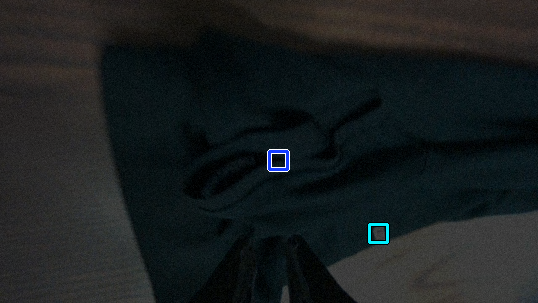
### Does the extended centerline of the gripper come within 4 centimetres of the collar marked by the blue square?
Yep

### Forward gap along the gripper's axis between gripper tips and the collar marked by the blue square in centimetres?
11.3 centimetres

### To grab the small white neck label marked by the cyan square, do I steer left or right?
Right

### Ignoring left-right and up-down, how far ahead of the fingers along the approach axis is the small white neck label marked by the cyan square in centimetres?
12.8 centimetres

